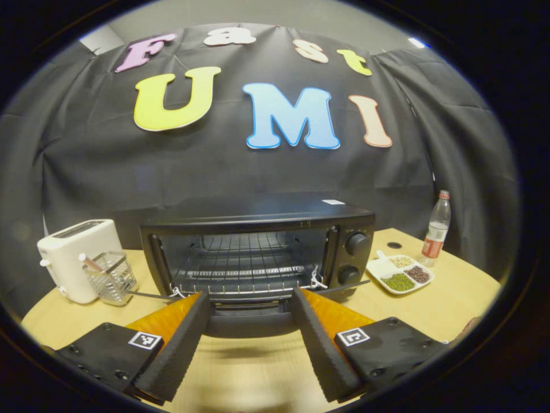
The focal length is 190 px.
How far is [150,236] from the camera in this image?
215 millimetres

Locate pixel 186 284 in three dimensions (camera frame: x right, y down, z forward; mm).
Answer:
(-169, 176, 301)

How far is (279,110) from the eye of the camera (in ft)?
1.961

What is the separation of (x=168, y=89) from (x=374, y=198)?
0.975 meters

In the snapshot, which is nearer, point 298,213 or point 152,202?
point 298,213

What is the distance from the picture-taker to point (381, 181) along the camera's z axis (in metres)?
0.713

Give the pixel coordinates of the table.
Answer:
(428, 307)

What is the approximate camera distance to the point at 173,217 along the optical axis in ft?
0.830

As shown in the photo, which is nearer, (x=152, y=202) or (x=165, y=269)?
(x=165, y=269)

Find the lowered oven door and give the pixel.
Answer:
[250, 322]

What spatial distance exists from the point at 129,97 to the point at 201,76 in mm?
309

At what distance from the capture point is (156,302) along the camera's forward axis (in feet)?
0.908

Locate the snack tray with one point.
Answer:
(399, 275)

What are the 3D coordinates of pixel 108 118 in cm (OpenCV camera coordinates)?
(-61.9, -40.5, 40.3)

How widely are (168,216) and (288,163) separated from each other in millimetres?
466

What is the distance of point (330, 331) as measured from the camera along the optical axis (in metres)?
0.075

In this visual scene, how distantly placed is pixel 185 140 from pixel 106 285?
537 mm

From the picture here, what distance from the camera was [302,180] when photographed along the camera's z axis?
640 millimetres

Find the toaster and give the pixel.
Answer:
[76, 258]

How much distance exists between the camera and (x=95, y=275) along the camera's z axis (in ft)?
0.643

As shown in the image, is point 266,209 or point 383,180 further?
point 383,180
